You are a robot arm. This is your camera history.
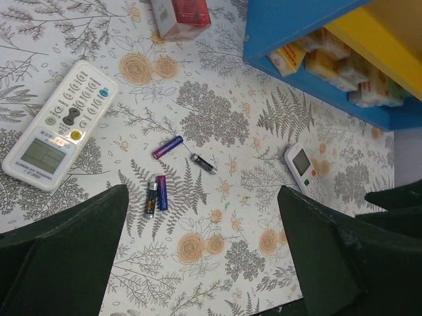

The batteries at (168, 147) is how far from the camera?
~319 mm.
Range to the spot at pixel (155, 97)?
~323 mm.
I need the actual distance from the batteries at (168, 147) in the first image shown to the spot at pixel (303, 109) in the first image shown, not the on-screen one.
~295 mm.
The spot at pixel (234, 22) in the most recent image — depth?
~399 mm.
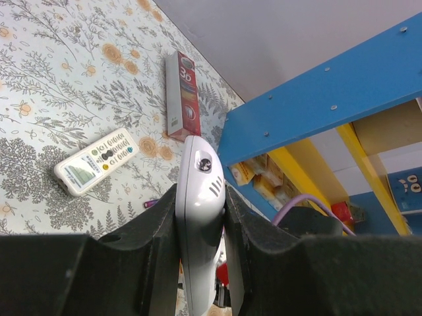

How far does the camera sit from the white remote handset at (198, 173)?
~102 mm.
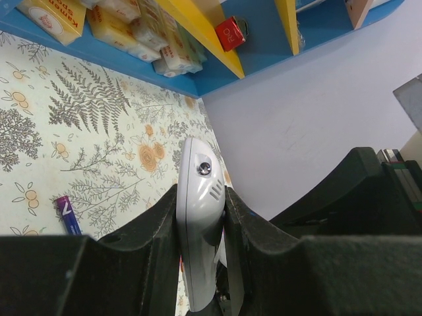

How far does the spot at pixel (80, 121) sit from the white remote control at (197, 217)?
~249 mm.
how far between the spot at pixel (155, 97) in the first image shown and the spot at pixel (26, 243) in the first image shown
~274 mm.
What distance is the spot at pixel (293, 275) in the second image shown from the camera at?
~39 mm.
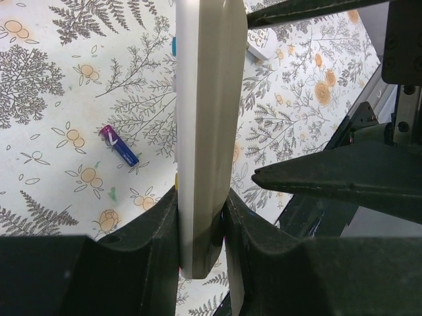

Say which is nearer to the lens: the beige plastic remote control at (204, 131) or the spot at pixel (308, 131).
The beige plastic remote control at (204, 131).
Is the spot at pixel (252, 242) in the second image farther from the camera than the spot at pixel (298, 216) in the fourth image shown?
No.
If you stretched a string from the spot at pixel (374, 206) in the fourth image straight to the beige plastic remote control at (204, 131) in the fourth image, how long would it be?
~77 mm.
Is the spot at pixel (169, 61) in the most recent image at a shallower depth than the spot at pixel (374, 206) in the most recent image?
No.
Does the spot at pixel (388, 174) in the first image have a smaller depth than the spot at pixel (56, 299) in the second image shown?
No.
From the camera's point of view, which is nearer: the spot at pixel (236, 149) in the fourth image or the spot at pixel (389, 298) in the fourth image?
The spot at pixel (389, 298) in the fourth image.
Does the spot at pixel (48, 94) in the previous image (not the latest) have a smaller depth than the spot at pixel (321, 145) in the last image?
Yes.
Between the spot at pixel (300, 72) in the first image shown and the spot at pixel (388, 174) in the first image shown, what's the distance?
~426 mm.
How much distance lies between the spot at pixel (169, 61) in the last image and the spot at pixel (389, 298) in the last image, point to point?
~281 mm.
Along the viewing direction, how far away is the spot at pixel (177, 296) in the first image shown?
~328 mm.
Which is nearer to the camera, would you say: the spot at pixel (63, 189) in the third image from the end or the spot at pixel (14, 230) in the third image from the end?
The spot at pixel (14, 230) in the third image from the end.
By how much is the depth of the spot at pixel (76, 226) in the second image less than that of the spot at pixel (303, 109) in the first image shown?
155 mm.
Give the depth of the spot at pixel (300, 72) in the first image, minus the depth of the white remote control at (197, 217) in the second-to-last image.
354 mm.
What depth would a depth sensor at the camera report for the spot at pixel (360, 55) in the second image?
~479 mm.
